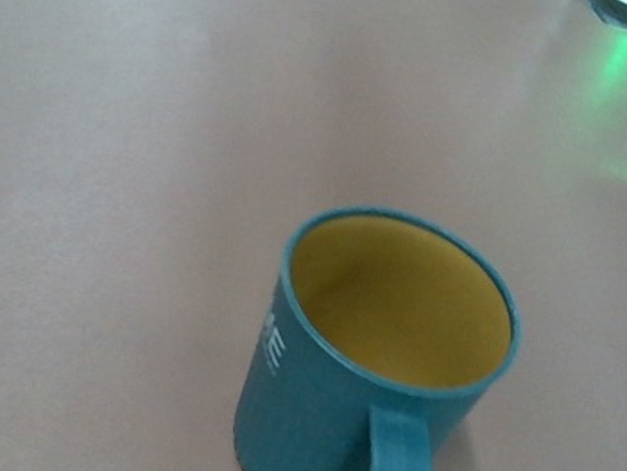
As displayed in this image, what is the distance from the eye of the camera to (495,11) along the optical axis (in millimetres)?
727

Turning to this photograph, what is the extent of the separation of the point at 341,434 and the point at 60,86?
30.6 cm

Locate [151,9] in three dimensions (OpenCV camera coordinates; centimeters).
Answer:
(-12.4, -17.0, 52.9)

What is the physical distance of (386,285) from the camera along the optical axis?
26.8 cm

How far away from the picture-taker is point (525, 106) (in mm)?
579

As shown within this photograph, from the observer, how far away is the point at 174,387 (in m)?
0.28

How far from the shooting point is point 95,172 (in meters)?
0.37

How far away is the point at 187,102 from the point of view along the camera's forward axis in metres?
0.45

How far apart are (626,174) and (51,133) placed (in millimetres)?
409

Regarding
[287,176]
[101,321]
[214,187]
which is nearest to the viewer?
[101,321]

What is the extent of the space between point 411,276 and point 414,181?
0.19 meters

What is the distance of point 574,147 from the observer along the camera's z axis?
1.799 ft

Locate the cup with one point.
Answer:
(368,366)

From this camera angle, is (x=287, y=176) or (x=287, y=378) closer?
(x=287, y=378)

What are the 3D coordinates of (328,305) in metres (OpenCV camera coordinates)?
(0.005, 0.027, 0.271)

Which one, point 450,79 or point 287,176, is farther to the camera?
point 450,79

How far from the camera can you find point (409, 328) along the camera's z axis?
0.27 m

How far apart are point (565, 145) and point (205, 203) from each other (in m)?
0.30
